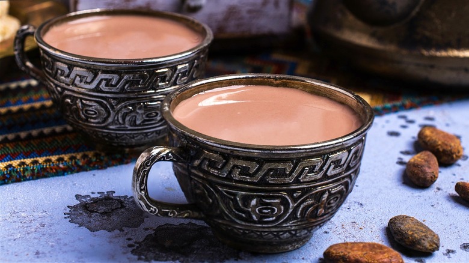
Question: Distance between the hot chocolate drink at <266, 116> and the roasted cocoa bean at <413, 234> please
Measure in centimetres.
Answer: 7.7 centimetres

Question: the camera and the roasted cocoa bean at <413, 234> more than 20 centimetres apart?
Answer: yes

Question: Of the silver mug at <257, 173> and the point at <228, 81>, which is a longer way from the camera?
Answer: the point at <228, 81>

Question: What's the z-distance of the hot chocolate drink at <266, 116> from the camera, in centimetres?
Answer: 38.3 centimetres

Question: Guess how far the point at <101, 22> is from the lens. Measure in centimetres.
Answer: 48.5 centimetres

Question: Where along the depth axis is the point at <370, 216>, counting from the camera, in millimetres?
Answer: 401 millimetres

